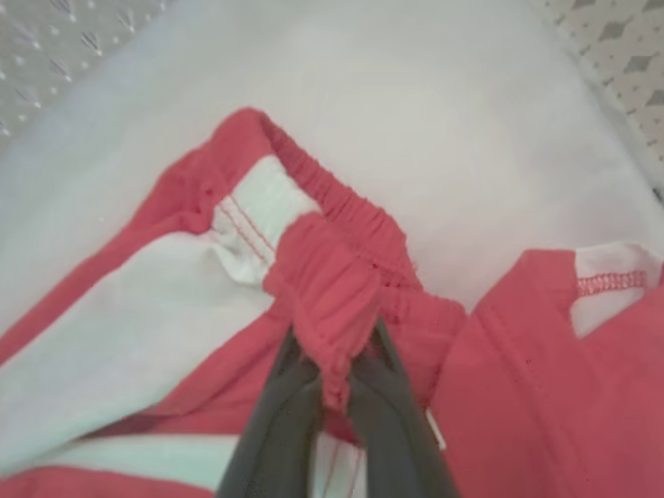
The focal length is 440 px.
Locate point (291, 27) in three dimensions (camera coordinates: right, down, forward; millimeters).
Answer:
(-13, -71, 141)

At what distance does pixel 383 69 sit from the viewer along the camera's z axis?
0.15 metres

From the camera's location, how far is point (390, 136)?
15.1 cm

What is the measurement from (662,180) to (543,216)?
0.04 metres

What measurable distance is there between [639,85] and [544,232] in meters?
0.06

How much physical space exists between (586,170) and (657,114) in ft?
0.09

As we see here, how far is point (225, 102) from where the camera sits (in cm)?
14.2

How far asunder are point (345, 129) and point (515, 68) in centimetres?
6.1

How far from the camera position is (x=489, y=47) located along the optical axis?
0.478 feet

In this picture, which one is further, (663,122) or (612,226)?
(612,226)

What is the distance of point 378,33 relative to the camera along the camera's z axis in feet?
0.48

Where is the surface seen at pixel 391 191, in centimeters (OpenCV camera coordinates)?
(2.1, -2.0, 15.2)

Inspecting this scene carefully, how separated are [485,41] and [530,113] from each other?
29 millimetres

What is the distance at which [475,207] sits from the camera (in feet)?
0.51

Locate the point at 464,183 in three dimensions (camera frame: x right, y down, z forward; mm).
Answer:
(47, -24, 156)

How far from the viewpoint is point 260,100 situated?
5.65 inches

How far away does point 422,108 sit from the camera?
0.15m

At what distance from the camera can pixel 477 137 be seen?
0.15m

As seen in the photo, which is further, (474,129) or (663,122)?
(474,129)

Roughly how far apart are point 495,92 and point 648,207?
6.6cm
